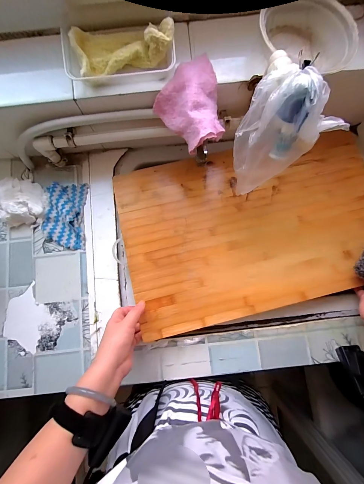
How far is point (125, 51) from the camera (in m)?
0.33
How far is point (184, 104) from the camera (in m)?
0.35
